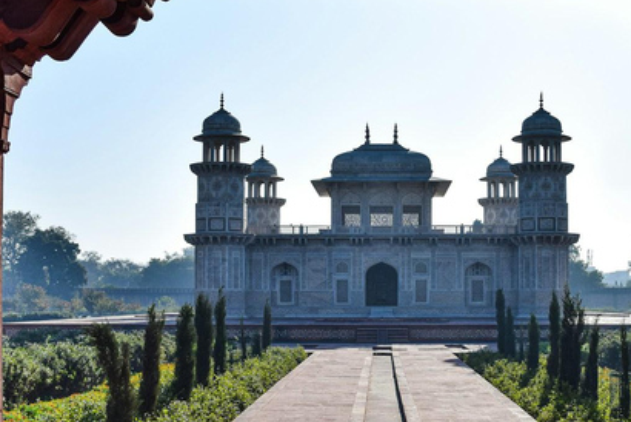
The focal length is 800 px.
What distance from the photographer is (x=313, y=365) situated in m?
17.4

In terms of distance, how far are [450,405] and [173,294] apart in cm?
6465

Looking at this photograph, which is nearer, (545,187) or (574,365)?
(574,365)

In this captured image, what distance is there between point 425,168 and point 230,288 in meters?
9.61

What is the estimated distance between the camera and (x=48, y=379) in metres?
13.7

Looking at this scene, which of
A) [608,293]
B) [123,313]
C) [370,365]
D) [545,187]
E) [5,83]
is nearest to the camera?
[5,83]

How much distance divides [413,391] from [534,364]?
4394mm

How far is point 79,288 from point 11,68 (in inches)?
2707

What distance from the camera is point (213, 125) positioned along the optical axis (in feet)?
107

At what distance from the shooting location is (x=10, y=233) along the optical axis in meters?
81.3

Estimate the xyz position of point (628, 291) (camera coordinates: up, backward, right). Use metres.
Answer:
(-6.77, -64.77, 26.31)

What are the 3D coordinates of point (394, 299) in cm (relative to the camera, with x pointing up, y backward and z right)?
(-377, -3374, 338)

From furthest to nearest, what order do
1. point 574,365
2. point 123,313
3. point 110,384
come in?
1. point 123,313
2. point 574,365
3. point 110,384

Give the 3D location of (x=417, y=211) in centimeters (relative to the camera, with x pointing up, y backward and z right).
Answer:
(-4, -3400, 438)

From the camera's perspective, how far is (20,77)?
3.30 m

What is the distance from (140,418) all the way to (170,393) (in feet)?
7.79

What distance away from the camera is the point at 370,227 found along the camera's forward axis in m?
33.9

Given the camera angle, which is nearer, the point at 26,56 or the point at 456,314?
the point at 26,56

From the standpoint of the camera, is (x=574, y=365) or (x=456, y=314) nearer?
(x=574, y=365)

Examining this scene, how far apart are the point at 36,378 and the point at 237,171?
1985 cm

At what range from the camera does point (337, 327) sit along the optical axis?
25.8 metres

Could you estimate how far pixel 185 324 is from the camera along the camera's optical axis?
1315 cm

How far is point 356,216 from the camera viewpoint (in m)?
34.6
